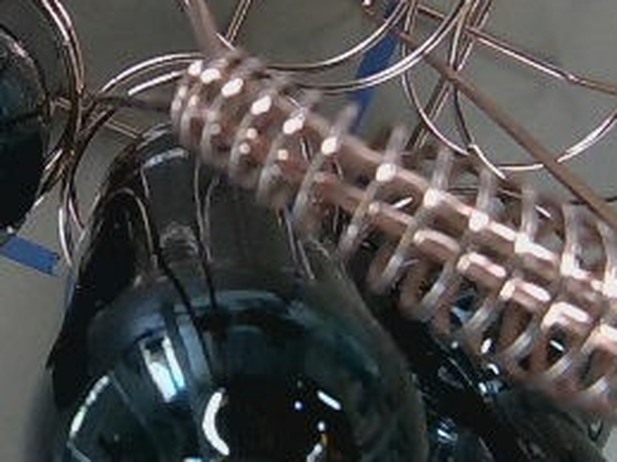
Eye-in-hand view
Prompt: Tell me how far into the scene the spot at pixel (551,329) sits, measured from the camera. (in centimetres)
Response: 12.7

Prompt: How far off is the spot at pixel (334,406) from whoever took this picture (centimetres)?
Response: 17.5

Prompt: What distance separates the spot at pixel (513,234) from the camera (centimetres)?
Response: 12.6

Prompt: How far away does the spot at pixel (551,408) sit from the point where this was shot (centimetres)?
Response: 27.1

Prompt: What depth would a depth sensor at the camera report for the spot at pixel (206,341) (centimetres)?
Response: 17.6

